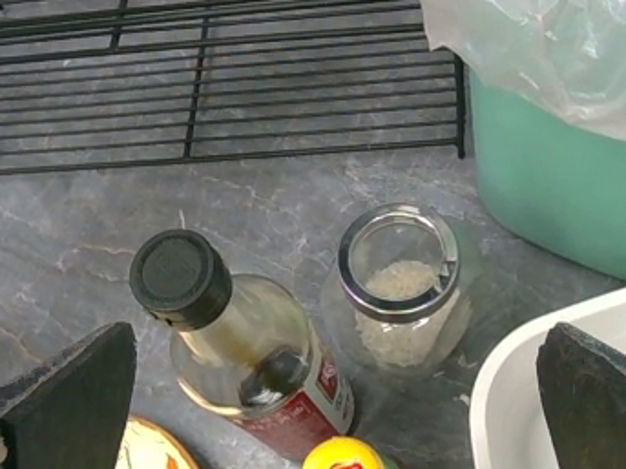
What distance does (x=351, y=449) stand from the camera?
266mm

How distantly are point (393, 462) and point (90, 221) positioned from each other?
0.343 metres

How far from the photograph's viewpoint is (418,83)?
562mm

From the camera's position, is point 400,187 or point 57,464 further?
point 400,187

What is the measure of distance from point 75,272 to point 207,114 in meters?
0.163

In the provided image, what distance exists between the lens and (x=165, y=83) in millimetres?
610

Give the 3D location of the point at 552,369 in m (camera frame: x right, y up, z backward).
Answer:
(0.047, -0.027, -0.138)

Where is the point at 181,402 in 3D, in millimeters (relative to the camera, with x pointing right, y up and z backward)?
(-89, -115, -488)

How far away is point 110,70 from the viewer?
630 millimetres

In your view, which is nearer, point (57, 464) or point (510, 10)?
point (57, 464)

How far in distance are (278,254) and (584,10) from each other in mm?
312

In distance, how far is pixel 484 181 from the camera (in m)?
0.459

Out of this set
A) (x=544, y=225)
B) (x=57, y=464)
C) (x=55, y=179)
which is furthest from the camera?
(x=55, y=179)

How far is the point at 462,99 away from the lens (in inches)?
21.17

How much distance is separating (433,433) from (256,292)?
20.5 cm

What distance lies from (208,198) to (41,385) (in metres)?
0.450

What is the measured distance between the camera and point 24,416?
9.9 centimetres

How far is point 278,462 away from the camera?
0.458 meters

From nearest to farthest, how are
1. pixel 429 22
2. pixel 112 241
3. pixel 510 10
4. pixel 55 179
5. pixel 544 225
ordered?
pixel 510 10
pixel 429 22
pixel 544 225
pixel 112 241
pixel 55 179

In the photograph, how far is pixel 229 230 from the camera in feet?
1.769

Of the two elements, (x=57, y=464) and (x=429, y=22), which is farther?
(x=429, y=22)

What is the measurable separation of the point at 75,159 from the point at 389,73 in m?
0.265

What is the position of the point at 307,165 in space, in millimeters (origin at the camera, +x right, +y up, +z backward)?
(-4, 53, -551)
